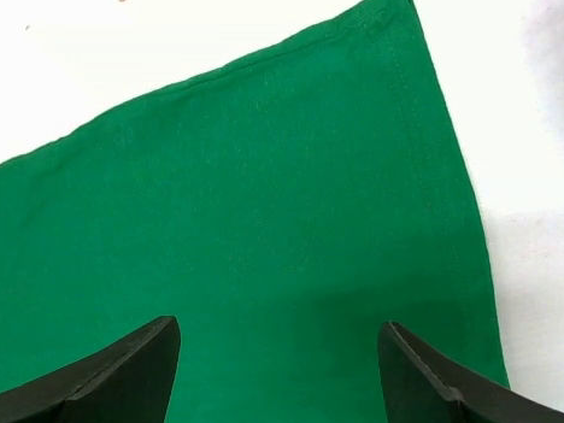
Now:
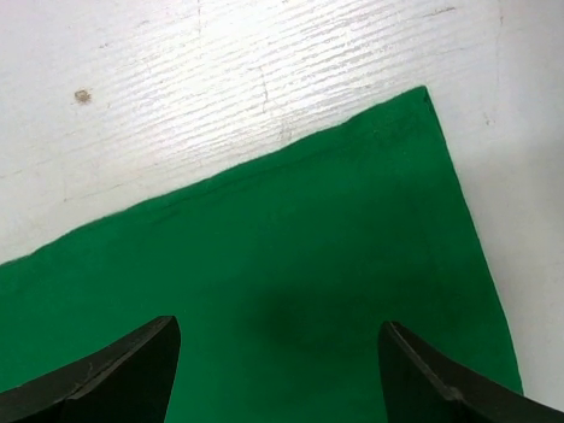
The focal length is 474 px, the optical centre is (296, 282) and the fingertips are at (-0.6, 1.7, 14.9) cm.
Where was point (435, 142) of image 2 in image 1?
[415, 34]
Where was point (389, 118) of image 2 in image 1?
[373, 9]
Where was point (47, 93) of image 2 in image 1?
out of view
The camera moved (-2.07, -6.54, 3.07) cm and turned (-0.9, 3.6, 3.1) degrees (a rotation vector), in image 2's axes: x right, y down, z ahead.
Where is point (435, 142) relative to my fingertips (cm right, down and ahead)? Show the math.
Match in image 1: (415, 34)
Lens distortion: small
Corrected for the turn = (415, 34) rotated by (0.9, -3.6, -3.1) degrees = (371, 22)
Shift in y = 22 - 142 = -120 px
Pixels from centre = 22 - 282 = -260 px
Depth = (focal length · move down - pixels from centre · move ahead) / shift = (474 · (-6.54) - (-260) · 3.07) / (-120) = (-3099.96 - (-798.2)) / (-120) = -2301.76 / (-120) = 19.2 cm
Right of the camera = (x - centre x) · depth / focal length = (435 - 296) · 19.2 / 474 = 5.6 cm
Down from the camera = (y - centre y) · depth / focal length = (142 - 282) · 19.2 / 474 = -5.7 cm
From the fingertips = (right, down, depth) - fingertips = (5.6, -5.7, 19.2) - (-0.6, 1.7, 14.9) = (6.2, -7.4, 4.3) cm
Between the fingers? no
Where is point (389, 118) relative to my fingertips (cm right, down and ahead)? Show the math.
Match in image 1: (373, 9)
Lens distortion: small
Corrected for the turn = (373, 9) rotated by (0.9, -3.6, -3.1) degrees = (328, -2)
Shift in y = -2 - 118 = -120 px
Pixels from centre = -2 - 282 = -284 px
Depth = (focal length · move down - pixels from centre · move ahead) / shift = (474 · (-6.54) - (-284) · 3.07) / (-120) = (-3099.96 - (-871.88)) / (-120) = -2228.08 / (-120) = 18.6 cm
Right of the camera = (x - centre x) · depth / focal length = (389 - 296) · 18.6 / 474 = 3.6 cm
Down from the camera = (y - centre y) · depth / focal length = (118 - 282) · 18.6 / 474 = -6.4 cm
From the fingertips = (right, down, depth) - fingertips = (3.6, -6.4, 18.6) - (-0.6, 1.7, 14.9) = (4.2, -8.1, 3.7) cm
Between the fingers? no
